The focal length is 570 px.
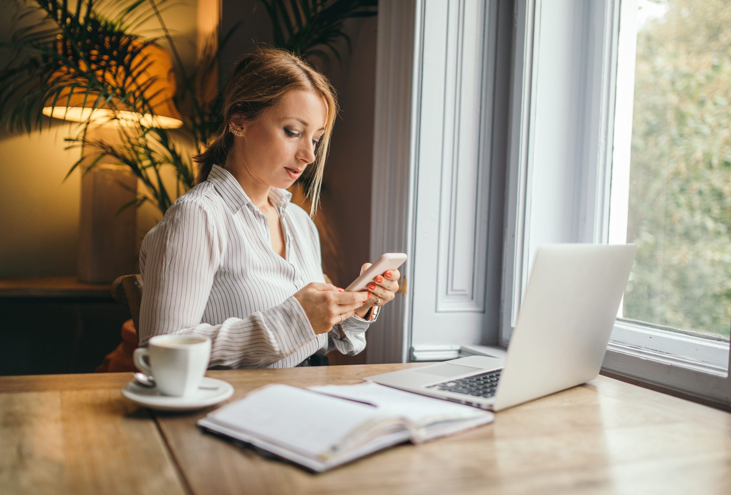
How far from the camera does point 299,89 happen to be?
1371 mm

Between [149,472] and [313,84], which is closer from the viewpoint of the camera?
[149,472]

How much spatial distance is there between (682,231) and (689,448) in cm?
78

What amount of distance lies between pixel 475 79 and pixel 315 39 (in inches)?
30.7

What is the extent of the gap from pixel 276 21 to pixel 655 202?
59.2 inches

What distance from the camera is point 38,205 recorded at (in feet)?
9.57

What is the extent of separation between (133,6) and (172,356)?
1.86 meters

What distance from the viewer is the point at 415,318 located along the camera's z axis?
5.51 feet

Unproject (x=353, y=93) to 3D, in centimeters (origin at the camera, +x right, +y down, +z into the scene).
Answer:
(-5, -61, 226)

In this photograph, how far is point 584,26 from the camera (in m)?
1.62

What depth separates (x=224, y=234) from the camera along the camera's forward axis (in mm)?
1221

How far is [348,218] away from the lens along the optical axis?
2.27m

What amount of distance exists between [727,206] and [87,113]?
96.1 inches

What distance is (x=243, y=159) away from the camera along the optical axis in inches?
55.6

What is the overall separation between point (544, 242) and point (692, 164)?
16.9 inches

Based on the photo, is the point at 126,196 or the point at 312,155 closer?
the point at 312,155

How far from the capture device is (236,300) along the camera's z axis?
124 centimetres

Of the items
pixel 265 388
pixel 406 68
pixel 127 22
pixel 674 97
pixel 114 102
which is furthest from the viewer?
pixel 127 22

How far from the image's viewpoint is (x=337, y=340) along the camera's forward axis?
1.45 metres

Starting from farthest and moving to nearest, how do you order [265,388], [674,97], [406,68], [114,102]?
[114,102] → [406,68] → [674,97] → [265,388]

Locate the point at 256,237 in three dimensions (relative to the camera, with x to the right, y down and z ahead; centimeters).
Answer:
(-25, -2, 131)

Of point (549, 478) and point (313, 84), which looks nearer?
point (549, 478)

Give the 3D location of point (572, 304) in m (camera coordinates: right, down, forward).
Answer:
(0.31, 0.08, 0.85)
